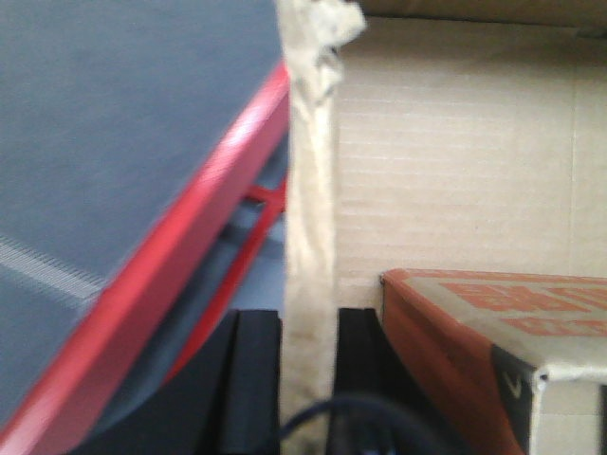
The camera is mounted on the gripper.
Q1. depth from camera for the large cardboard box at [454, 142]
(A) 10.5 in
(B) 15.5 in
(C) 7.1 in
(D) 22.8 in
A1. (A) 10.5 in

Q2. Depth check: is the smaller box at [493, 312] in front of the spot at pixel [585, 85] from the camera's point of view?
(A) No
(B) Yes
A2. (B) Yes

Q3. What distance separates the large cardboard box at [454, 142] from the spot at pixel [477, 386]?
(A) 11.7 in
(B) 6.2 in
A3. (B) 6.2 in

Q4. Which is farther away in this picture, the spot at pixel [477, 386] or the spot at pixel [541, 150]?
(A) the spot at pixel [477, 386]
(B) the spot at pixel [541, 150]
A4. (B) the spot at pixel [541, 150]

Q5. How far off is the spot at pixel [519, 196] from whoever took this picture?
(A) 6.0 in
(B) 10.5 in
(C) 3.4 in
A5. (B) 10.5 in

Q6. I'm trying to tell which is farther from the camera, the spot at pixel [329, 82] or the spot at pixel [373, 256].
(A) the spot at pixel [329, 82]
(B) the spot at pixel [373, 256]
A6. (B) the spot at pixel [373, 256]

